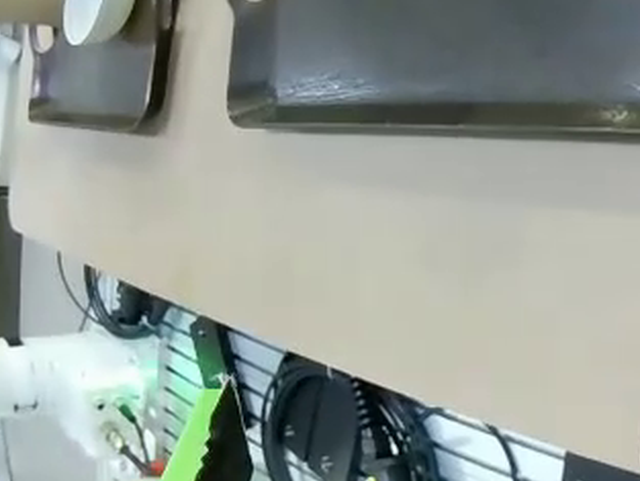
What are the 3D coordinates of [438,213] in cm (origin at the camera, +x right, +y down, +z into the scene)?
(7.7, -1.7, 48.0)

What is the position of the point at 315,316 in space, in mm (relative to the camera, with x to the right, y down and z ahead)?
(-4, 61, 601)

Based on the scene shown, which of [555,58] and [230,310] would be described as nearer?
[555,58]

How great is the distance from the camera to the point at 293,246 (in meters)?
0.627

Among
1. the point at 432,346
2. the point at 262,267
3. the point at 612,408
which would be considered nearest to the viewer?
the point at 612,408

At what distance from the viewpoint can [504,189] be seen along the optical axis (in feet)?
1.422

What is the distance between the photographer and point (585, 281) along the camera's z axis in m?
0.386

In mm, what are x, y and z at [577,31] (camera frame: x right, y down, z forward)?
(140, -114, 381)

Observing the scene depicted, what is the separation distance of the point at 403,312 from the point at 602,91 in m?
0.212

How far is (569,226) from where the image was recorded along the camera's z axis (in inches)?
15.48

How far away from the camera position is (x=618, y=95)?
36.1 centimetres

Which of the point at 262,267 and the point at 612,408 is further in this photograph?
the point at 262,267

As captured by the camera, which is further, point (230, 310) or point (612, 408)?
point (230, 310)

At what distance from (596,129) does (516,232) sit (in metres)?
0.088

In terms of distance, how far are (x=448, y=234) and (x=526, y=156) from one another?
0.081 metres

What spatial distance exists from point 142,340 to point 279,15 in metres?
0.532

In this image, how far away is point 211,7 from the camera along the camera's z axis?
0.743 meters

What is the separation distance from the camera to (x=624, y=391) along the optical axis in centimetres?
36.4

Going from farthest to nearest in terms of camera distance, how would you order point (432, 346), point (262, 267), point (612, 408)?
point (262, 267) > point (432, 346) > point (612, 408)

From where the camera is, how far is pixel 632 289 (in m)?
0.361

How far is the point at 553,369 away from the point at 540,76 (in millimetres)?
168

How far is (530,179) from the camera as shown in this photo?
415 mm

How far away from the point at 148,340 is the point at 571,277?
0.707m
